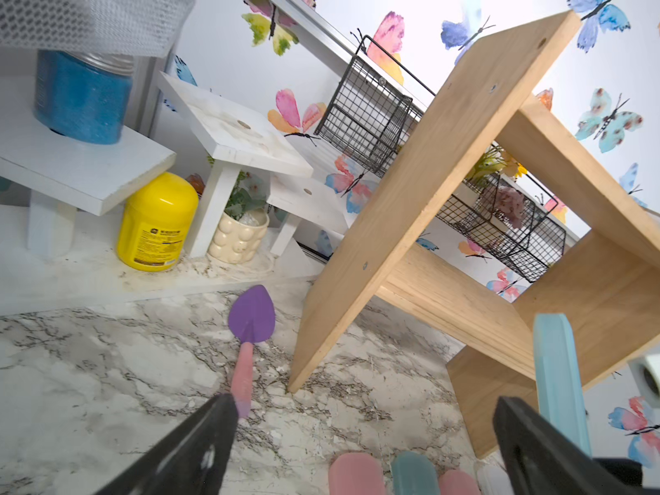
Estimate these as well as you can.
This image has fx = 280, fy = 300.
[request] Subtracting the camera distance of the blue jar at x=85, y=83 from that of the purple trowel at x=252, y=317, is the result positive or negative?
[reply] positive
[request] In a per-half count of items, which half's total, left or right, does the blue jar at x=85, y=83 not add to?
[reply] right
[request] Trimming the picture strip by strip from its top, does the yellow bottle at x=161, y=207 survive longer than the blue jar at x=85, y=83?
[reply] yes
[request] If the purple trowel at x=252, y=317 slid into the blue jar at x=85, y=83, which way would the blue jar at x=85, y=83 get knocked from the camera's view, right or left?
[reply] left
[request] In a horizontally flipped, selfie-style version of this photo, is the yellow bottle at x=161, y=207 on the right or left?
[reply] right
